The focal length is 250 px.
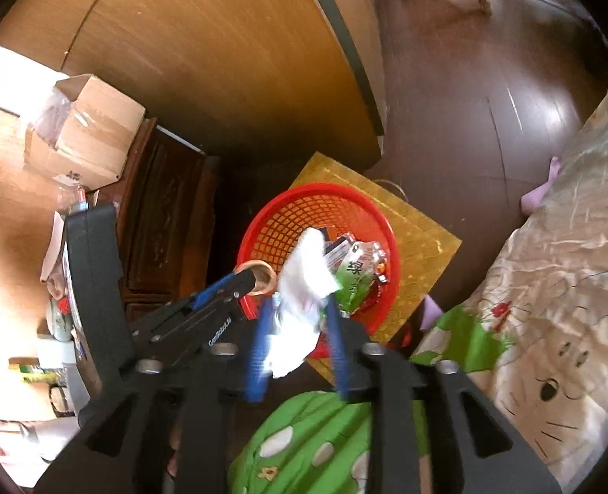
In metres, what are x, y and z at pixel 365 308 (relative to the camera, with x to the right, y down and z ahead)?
(0.084, 0.084, 0.321)

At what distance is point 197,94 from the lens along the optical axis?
1.393 feet

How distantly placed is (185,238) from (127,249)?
15.9 centimetres

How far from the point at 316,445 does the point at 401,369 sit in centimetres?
25.9

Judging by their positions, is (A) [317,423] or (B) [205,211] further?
(B) [205,211]

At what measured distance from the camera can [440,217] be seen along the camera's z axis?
0.541 metres

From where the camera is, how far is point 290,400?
1.262 feet

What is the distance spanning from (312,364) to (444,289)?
1.140 feet

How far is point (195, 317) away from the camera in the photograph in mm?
113

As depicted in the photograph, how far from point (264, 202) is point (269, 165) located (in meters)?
0.128

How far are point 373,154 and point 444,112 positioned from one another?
0.911 feet

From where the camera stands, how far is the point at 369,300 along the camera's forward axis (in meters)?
0.332

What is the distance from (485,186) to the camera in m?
0.491

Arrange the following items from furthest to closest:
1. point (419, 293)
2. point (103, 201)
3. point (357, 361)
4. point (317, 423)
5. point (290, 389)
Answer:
point (290, 389) → point (103, 201) → point (419, 293) → point (317, 423) → point (357, 361)

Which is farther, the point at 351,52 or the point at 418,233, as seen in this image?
the point at 418,233

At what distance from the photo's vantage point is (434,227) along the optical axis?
39.9cm

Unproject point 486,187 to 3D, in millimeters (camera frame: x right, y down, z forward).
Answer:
(468, -147, 490)

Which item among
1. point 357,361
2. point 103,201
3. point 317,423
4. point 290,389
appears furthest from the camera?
point 290,389

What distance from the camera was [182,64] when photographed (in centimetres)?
32.6

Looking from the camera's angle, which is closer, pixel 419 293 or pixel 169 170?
pixel 419 293

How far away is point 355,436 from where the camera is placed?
0.207 metres

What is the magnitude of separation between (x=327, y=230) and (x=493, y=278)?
0.288 meters

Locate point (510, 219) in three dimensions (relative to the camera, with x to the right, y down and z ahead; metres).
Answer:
(0.514, -0.063, 0.451)
